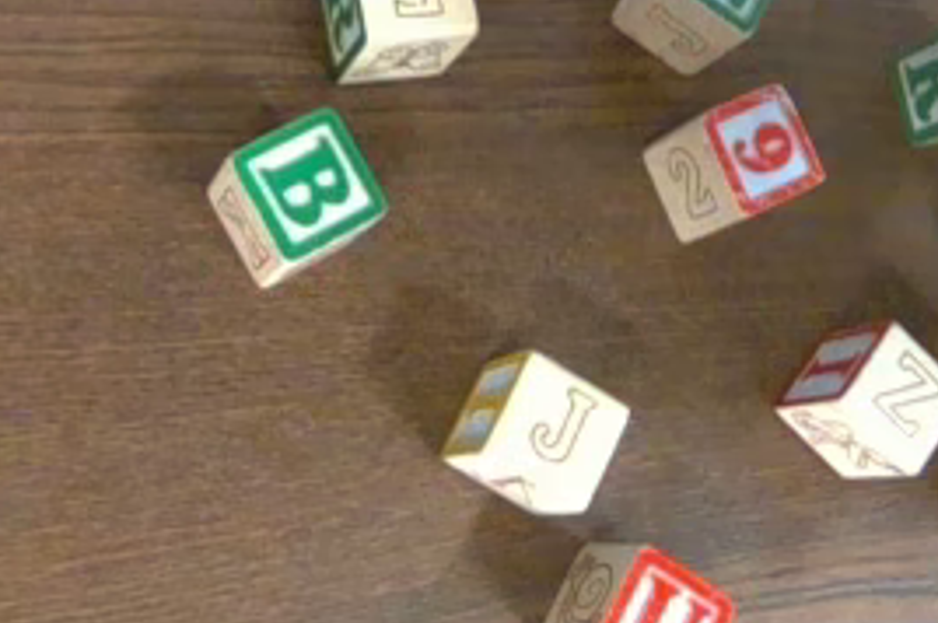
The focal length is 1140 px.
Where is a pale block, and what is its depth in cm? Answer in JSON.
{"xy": [876, 400], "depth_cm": 30.4}
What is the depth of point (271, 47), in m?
0.308
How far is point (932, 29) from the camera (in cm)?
36.5
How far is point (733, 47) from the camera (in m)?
0.314
